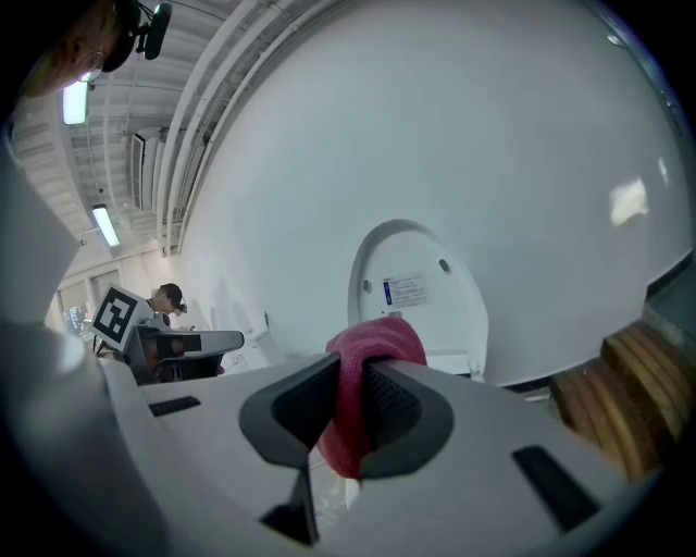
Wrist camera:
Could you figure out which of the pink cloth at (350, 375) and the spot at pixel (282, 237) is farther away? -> spot at pixel (282, 237)
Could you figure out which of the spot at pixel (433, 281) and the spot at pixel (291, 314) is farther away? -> spot at pixel (291, 314)
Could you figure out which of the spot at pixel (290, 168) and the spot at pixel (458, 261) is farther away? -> spot at pixel (290, 168)
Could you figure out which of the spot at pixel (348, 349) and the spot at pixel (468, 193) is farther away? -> spot at pixel (468, 193)
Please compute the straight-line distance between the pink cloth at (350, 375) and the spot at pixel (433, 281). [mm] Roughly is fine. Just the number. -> 464
